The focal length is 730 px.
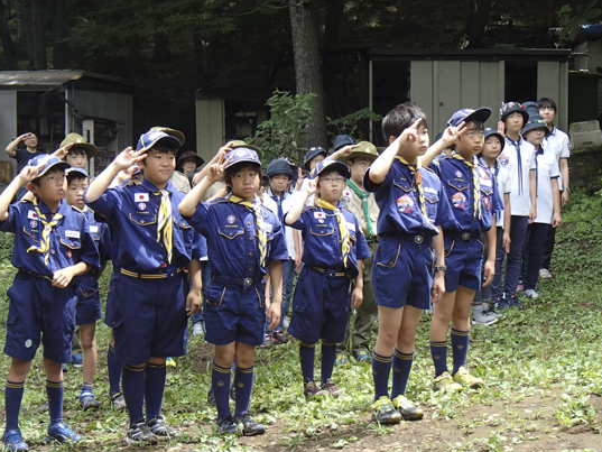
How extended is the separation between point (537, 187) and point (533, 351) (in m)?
3.03

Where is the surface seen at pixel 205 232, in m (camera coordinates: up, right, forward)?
(-0.05, -0.68, 5.23)

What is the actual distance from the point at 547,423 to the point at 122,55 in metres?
25.9

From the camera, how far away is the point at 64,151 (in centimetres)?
605

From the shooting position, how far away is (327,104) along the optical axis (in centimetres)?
2031

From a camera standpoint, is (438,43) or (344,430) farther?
(438,43)

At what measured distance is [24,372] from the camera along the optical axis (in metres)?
5.39

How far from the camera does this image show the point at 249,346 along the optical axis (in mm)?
5352

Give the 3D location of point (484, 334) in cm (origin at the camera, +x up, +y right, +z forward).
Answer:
(-119, 202, 803)

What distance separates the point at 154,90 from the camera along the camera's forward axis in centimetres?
2701

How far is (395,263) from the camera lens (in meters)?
5.16

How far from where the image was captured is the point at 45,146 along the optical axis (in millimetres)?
19275

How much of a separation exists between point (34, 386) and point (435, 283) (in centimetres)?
463

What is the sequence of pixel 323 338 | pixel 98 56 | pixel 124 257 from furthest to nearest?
1. pixel 98 56
2. pixel 323 338
3. pixel 124 257

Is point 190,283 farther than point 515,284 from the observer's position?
No

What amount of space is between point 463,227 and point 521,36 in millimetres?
22367

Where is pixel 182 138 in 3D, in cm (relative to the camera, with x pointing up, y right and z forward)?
(69, -93, 573)

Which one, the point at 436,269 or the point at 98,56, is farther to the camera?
the point at 98,56

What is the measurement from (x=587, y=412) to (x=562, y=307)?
162 inches

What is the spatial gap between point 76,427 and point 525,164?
6.13 metres

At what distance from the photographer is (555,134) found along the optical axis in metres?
10.5

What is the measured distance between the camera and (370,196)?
787cm

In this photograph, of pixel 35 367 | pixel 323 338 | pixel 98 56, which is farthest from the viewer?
pixel 98 56
